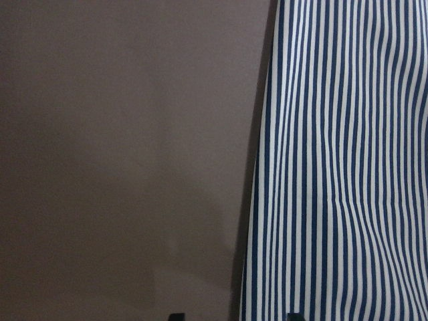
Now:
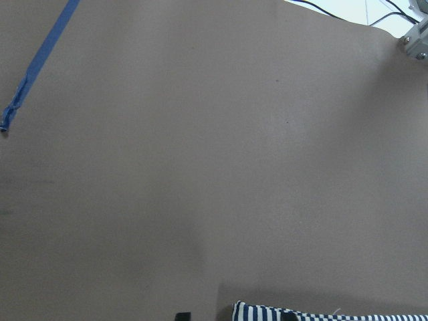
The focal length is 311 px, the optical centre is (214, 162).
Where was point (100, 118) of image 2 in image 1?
out of view
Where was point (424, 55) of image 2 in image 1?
out of view
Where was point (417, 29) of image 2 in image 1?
out of view
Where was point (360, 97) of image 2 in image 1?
out of view
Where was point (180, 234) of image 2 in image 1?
out of view
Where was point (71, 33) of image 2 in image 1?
out of view
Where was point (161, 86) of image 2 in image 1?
out of view
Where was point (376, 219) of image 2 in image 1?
out of view
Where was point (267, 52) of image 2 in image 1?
out of view
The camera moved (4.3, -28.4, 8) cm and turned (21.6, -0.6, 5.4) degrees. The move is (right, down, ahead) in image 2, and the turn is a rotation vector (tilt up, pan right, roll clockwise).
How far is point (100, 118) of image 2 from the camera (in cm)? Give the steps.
Match in image 1: out of view, so can't triangulate
Depth by eye ≈ 25.4 cm
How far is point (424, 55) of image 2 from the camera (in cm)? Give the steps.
Match in image 1: out of view, so can't triangulate
Depth by eye ≈ 36.5 cm
